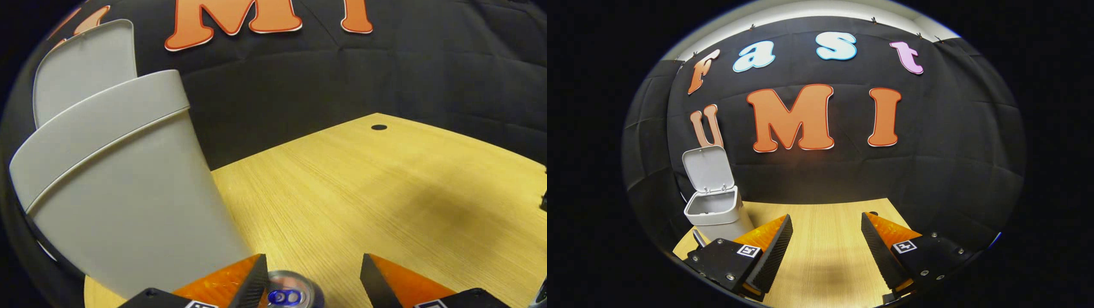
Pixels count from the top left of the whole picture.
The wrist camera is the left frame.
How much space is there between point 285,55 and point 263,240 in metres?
0.526

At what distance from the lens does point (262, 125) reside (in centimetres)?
61.4

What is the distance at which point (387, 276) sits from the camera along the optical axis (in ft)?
0.272

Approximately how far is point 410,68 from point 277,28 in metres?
0.600

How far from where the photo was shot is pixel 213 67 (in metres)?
0.475

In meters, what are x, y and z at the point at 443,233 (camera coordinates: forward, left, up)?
(0.199, -0.239, -0.126)

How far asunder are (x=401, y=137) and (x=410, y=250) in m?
0.429

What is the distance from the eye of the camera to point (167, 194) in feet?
0.530

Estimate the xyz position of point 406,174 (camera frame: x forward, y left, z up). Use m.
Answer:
(0.360, -0.270, -0.043)

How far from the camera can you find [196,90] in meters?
0.488

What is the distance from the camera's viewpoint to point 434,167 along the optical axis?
0.349m

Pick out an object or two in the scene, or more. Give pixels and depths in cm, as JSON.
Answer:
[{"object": "light wood-grain desktop", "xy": [412, 208], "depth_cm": 27.1}]

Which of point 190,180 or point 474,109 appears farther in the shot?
point 474,109

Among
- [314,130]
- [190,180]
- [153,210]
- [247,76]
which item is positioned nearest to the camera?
[153,210]

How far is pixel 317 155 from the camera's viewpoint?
1.775 ft

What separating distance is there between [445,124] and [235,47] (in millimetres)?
907

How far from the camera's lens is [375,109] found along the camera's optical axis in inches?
29.86

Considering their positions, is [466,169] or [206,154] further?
[206,154]
